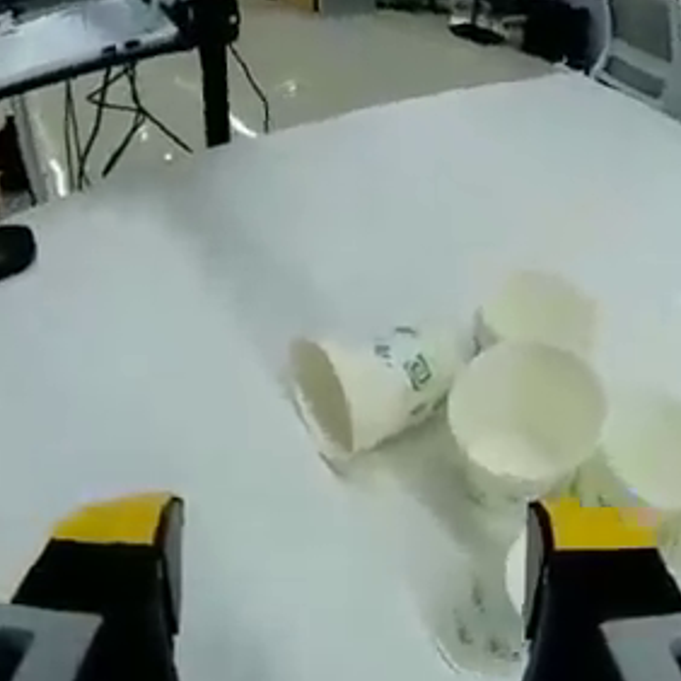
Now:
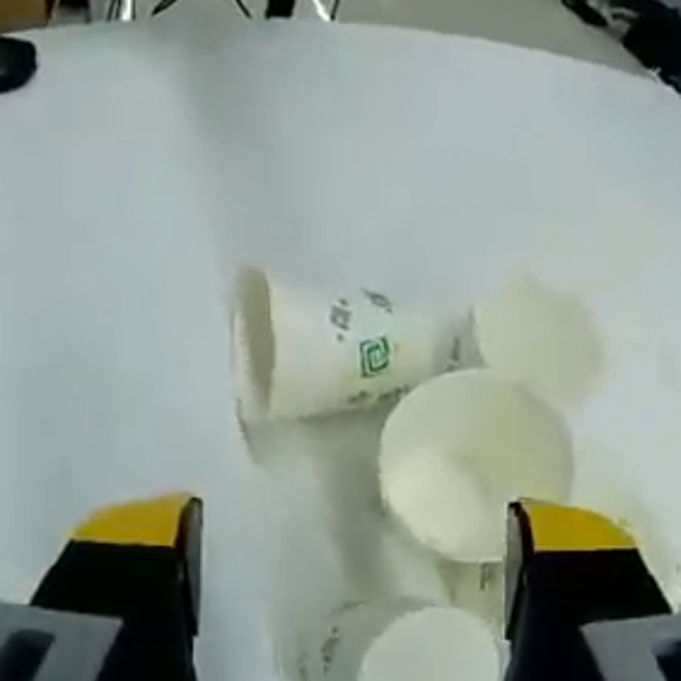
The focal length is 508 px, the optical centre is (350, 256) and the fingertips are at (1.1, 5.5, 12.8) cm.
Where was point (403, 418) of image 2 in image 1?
[458, 405]
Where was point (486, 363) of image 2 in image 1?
[501, 338]
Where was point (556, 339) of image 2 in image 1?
[554, 311]
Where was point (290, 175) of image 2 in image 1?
[293, 267]
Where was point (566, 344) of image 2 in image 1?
[564, 312]
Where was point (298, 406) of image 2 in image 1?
[375, 433]
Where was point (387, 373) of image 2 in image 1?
[432, 381]
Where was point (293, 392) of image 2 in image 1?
[369, 423]
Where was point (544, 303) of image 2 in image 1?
[538, 287]
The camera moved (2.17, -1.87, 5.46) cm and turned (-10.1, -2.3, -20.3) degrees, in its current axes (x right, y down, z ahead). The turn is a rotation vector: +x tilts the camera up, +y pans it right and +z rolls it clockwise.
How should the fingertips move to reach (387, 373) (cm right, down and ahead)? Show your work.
Match in image 1: (432, 381)
Lens distortion: small
Corrected for the turn = (432, 381) rotated by (10.1, 2.3, 20.3) degrees = (418, 315)
Shift in y = 315 − 373 = -58 px
Pixels from centre = 315 − 256 = 59 px
Depth = (focal length × move down − pixels from centre × move ahead) ÷ shift = (508 × (-1.87) − 59 × 5.46) ÷ (-58) = (-949.96 − 322.14) ÷ (-58) = -1272.1 ÷ (-58) = 21.9 cm
Right of the camera = (x − centre x) × depth ÷ focal length = (387 − 350) × 21.9 ÷ 508 = 1.6 cm
Down from the camera = (y − centre y) × depth ÷ focal length = (373 − 256) × 21.9 ÷ 508 = 5.0 cm
From the fingertips = (right, down, depth) − fingertips = (1.6, 5.0, 21.9) − (1.1, 5.5, 12.8) = (0.5, -0.5, 9.1) cm
Between the fingers? no
